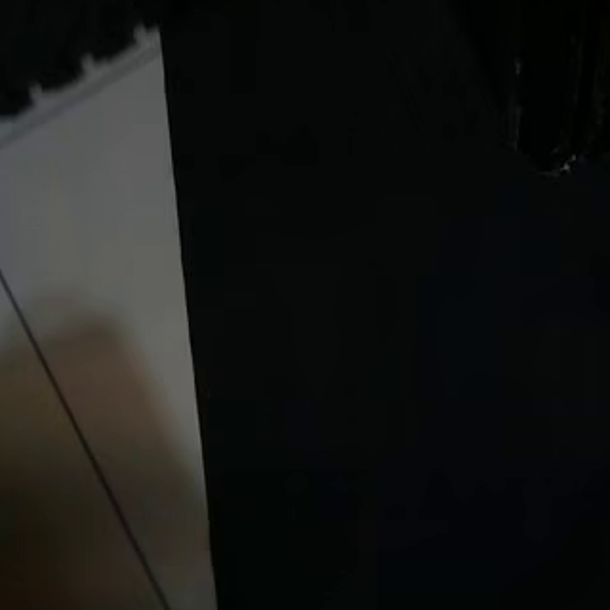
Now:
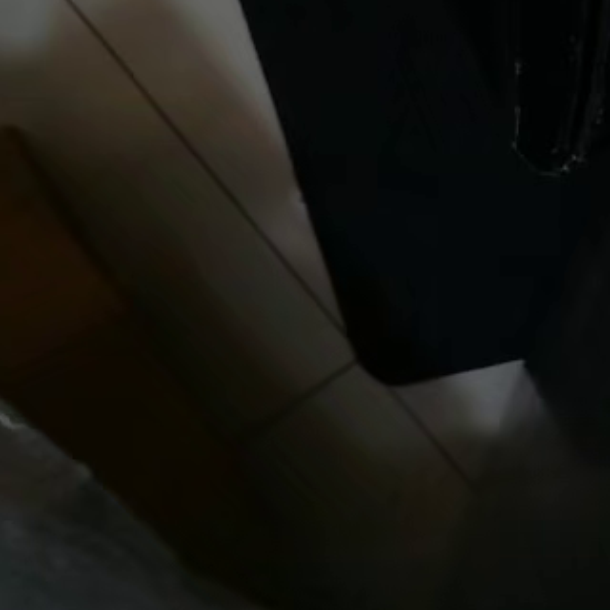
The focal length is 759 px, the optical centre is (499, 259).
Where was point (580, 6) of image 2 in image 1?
on the gripper
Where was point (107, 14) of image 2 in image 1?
[59, 343]
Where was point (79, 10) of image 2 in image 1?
[31, 334]
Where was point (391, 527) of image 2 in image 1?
out of view
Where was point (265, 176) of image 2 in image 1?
[181, 531]
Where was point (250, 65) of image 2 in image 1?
[190, 418]
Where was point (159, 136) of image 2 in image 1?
[79, 469]
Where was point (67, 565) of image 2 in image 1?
out of view
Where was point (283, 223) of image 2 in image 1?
[188, 584]
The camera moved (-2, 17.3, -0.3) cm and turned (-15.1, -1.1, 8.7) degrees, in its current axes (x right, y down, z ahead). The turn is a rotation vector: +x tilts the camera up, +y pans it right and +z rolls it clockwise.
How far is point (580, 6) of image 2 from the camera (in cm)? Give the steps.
Same point in image 1: it moves with the camera, so can't triangulate
Estimated depth ≈ 7.2 cm
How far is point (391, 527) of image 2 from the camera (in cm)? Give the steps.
Same point in image 1: out of view, so can't triangulate
Estimated depth ≈ 83.0 cm
